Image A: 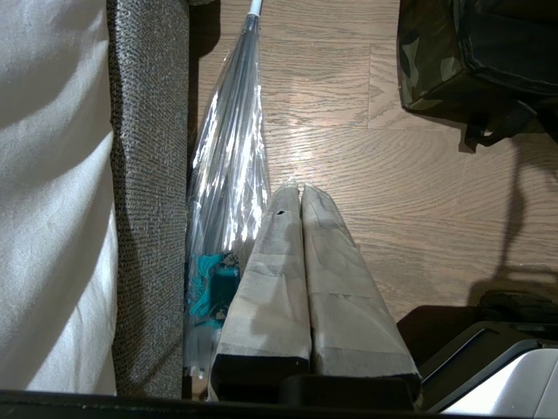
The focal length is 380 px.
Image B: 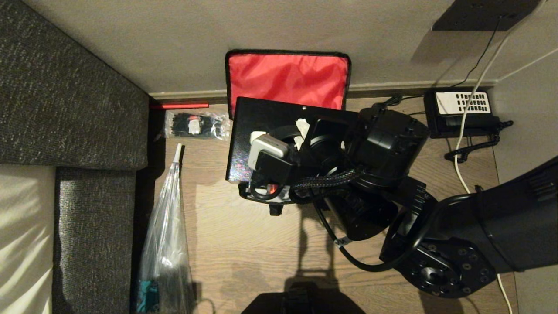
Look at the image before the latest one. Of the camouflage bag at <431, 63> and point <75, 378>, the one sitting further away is the camouflage bag at <431, 63>.
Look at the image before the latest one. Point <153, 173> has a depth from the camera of 34cm.
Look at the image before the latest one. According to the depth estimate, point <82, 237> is 21cm from the camera.
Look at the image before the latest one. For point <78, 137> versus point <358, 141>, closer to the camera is point <78, 137>.
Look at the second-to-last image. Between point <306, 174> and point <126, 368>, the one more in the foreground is point <126, 368>.
